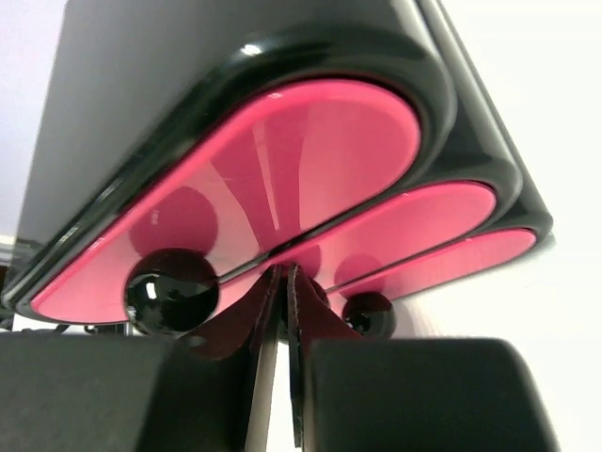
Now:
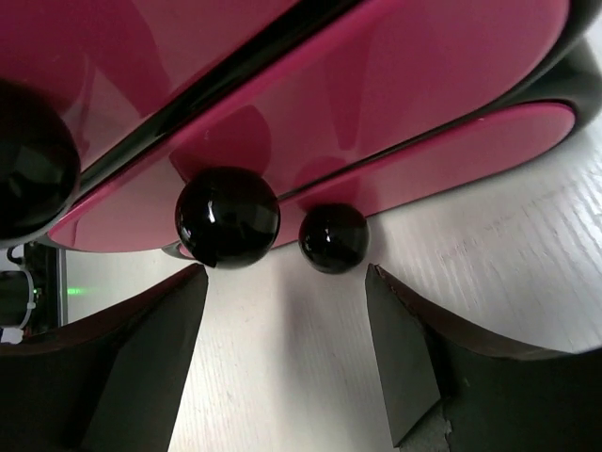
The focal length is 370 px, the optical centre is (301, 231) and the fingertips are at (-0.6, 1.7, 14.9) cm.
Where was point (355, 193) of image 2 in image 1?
[383, 285]
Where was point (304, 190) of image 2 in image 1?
[345, 285]
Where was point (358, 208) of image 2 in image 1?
[385, 294]
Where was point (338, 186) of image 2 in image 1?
[370, 282]
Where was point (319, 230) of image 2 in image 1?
[359, 313]
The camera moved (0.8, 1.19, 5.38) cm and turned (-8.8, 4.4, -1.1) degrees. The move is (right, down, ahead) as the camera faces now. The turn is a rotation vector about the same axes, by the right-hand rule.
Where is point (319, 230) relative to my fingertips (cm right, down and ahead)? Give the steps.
Same point in image 1: (359, 313)
Lens distortion: small, but the parallax is too slight for a reliable depth
Estimated depth ≈ 14.6 cm
Right of the camera = (x - centre x) · depth / focal length = (319 - 301) · 14.6 / 370 = 0.7 cm
Down from the camera = (y - centre y) · depth / focal length = (230 - 231) · 14.6 / 370 = 0.0 cm
From the fingertips = (right, down, depth) - fingertips = (0.7, 0.0, 14.6) - (-0.6, 1.7, 14.9) = (1.3, -1.7, -0.3) cm
If I closed now, would that point be between the fingertips? maybe
